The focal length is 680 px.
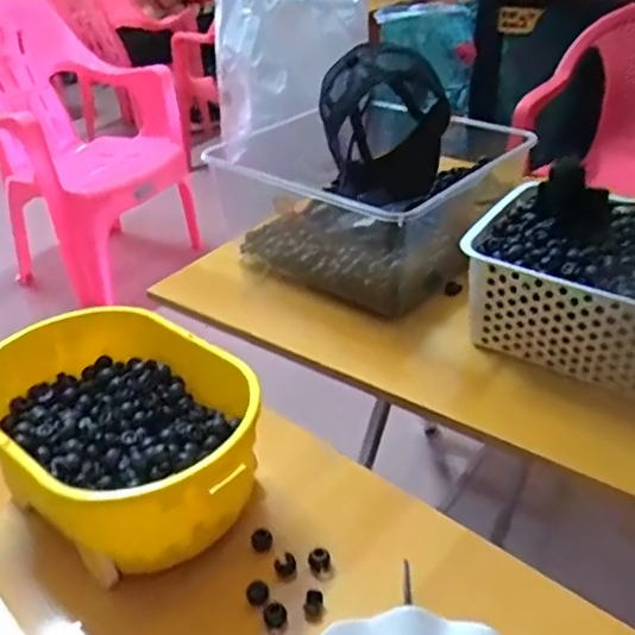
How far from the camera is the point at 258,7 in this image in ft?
5.072

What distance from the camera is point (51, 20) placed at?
72.93 inches

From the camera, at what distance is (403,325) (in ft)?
2.512

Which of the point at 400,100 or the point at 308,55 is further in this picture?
the point at 308,55

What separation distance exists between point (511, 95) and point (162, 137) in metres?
1.042

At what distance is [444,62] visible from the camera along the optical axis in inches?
66.88

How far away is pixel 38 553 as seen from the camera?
1.621 ft

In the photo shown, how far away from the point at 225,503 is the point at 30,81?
1.701m

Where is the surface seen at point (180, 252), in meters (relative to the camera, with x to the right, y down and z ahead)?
(-0.418, -0.197, 2.058)

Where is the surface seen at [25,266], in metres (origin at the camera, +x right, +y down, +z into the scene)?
(-0.818, -0.142, 1.892)

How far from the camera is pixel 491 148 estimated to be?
2.851 feet

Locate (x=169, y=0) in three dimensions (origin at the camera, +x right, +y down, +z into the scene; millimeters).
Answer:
(-568, -1215, 2591)

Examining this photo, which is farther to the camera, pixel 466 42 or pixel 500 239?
pixel 466 42

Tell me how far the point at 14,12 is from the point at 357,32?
3.032ft

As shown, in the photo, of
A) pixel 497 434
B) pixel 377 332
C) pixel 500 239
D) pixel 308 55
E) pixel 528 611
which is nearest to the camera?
pixel 528 611

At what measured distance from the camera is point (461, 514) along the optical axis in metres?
1.292

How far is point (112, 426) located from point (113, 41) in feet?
7.772

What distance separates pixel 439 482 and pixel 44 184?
3.538 feet

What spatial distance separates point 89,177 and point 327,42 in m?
0.732

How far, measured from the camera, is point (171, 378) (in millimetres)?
572

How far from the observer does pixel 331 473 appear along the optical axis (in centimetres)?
58.0

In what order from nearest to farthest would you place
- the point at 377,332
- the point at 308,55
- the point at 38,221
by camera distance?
the point at 377,332
the point at 308,55
the point at 38,221

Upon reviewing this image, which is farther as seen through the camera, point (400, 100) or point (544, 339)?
point (400, 100)
